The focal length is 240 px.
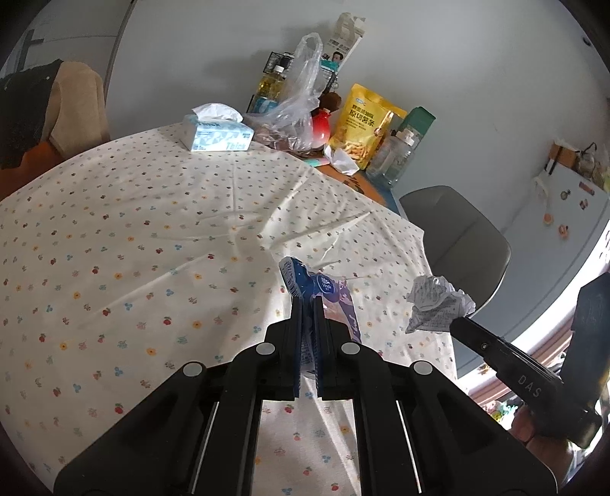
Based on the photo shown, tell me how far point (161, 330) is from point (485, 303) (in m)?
0.745

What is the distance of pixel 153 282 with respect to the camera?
0.588 ft

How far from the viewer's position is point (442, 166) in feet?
2.934

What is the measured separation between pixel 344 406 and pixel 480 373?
117.9 cm

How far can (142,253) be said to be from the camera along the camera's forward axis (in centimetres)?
19.4

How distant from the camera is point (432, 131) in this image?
827 millimetres

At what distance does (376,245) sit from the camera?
41.5 cm

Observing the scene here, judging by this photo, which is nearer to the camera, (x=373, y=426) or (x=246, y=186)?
(x=373, y=426)

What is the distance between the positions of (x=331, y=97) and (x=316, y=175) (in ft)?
1.594

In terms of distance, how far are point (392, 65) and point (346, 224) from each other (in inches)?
32.28

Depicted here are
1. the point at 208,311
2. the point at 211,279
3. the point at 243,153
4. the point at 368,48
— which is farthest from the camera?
the point at 368,48

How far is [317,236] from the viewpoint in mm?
347

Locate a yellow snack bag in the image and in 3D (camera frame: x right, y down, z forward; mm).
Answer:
[362, 121], at (193, -411, 695)

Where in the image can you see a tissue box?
[215, 133]

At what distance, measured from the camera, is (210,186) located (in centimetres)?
33.1

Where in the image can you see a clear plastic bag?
(293, 114)

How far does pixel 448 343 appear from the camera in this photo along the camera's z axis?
29.0 centimetres

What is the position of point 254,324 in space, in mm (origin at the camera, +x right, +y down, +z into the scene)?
(-43, 69, 192)

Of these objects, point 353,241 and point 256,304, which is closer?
point 256,304

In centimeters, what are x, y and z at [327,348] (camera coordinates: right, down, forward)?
(0.8, 3.6, 7.6)
